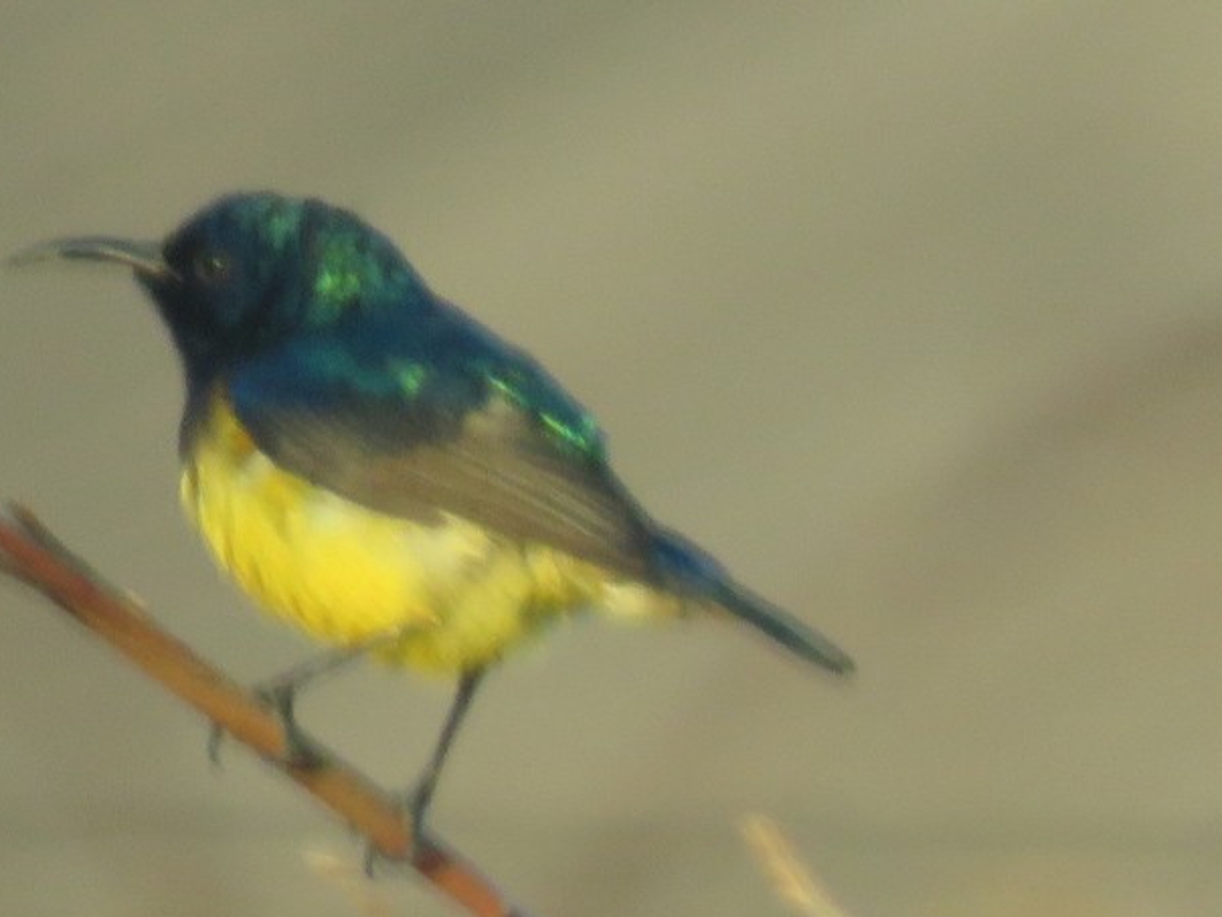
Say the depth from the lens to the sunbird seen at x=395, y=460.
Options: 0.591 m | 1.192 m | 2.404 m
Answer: 0.591 m
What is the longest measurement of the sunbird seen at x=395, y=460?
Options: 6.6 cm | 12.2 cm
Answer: 12.2 cm
